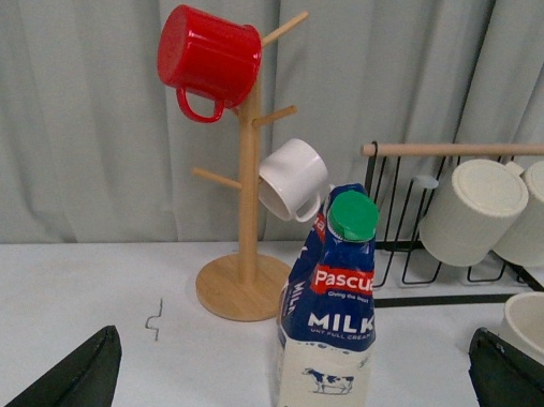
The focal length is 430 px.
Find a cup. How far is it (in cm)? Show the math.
Pixel: (208, 55)
Edge pixels: (189, 117), (220, 18)
Size in pixels = √((220 - 189)² + (117 - 18)²) = 104 px
True size ≈ 8.4 cm
Distance = focal length · true size / size in pixels = 430 · 8.4 / 104 = 34.7 cm
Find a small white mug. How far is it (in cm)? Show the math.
Pixel: (475, 207)
Edge pixels: (433, 255), (511, 163)
Size in pixels = √((511 - 433)² + (255 - 163)²) = 121 px
True size ≈ 12.3 cm
Distance = focal length · true size / size in pixels = 430 · 12.3 / 121 = 43.7 cm
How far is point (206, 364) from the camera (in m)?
0.42
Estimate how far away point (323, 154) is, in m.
0.53
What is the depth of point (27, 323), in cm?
47.1
